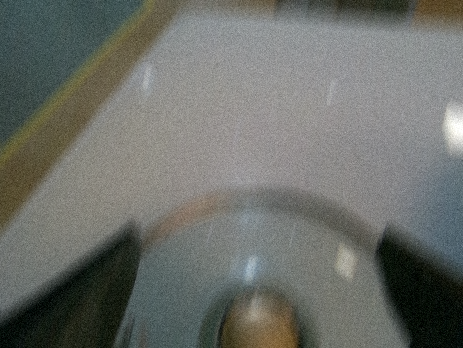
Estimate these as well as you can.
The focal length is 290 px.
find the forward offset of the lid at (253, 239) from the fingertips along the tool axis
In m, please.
0.107 m

